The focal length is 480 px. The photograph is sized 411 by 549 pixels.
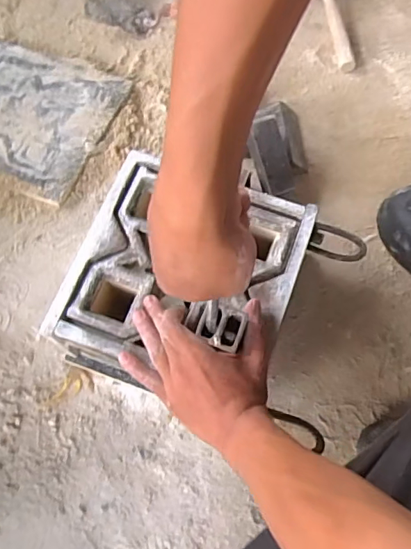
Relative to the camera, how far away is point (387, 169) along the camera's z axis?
2.403 ft

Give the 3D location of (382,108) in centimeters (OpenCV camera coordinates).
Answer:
(28.3, -26.7, 77.8)

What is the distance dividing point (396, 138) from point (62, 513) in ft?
2.29

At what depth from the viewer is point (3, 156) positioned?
713 mm

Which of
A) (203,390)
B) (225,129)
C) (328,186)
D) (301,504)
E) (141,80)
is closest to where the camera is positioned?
(225,129)

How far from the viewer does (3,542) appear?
1.777 feet

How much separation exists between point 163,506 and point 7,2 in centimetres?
86.1

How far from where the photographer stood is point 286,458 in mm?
317

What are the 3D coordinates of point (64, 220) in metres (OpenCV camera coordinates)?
(-0.201, -0.076, 0.688)

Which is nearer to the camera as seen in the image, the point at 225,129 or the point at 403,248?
the point at 225,129

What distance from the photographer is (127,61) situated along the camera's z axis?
0.81 metres

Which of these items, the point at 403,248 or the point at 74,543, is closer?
the point at 74,543

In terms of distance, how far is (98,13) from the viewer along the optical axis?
0.81 metres

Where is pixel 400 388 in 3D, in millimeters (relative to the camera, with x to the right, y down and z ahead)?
(248, 145, 617)

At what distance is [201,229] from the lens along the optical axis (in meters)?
0.23

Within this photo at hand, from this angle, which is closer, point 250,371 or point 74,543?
point 250,371

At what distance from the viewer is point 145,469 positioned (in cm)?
57.2

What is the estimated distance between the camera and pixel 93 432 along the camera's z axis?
1.929ft

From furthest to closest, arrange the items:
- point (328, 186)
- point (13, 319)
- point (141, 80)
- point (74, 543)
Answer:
1. point (141, 80)
2. point (328, 186)
3. point (13, 319)
4. point (74, 543)

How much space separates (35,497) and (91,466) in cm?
7.1

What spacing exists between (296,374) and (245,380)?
193 mm

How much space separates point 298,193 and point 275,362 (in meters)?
0.25

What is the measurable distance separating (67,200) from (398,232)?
46.2 cm
